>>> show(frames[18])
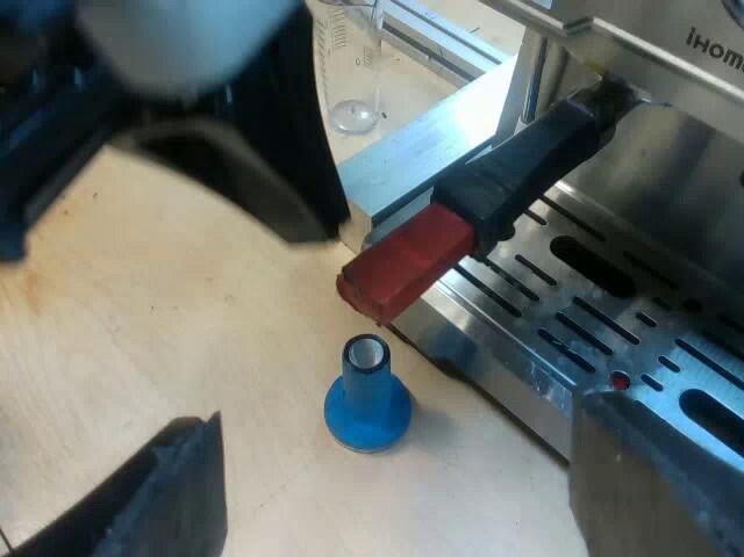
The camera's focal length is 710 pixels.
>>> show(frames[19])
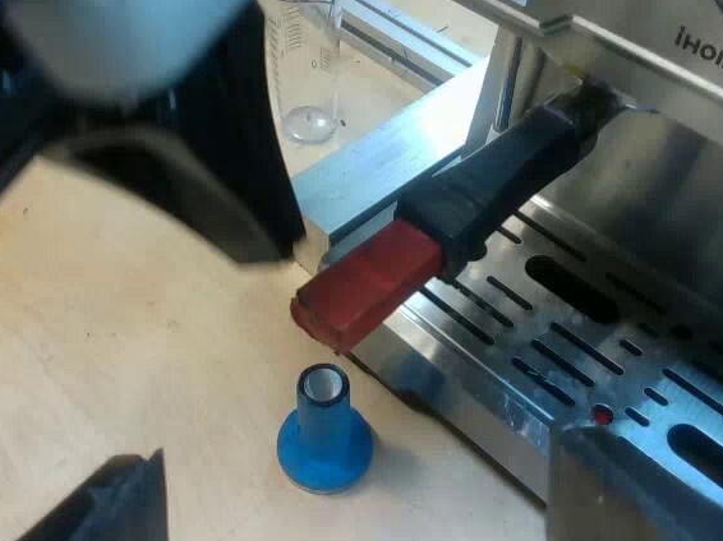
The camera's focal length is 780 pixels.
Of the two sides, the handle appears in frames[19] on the right.
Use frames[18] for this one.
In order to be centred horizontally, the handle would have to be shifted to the left.
